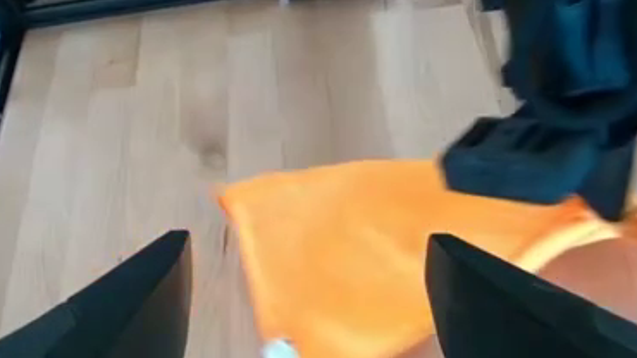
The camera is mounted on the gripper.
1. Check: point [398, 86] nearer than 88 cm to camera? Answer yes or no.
Yes
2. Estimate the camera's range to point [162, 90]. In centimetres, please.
53.3
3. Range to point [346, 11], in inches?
22.6
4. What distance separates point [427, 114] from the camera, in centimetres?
49.8
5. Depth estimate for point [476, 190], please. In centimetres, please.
26.0
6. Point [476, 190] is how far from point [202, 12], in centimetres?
42.3
